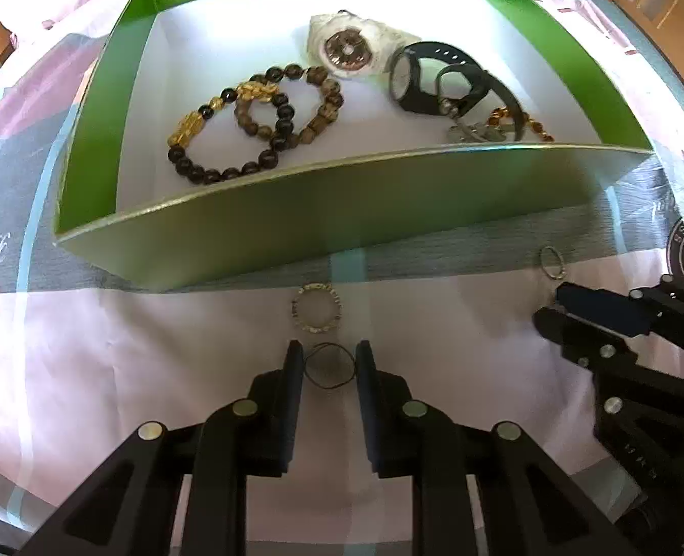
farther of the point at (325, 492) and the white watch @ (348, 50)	The white watch @ (348, 50)
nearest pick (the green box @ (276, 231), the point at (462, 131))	The green box @ (276, 231)
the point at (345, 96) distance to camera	16.1 cm
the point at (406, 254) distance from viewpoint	14.2 cm
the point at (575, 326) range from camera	11.4 cm
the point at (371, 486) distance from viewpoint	11.5 cm
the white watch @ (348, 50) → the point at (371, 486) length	22.6 cm
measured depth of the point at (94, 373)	11.4 cm
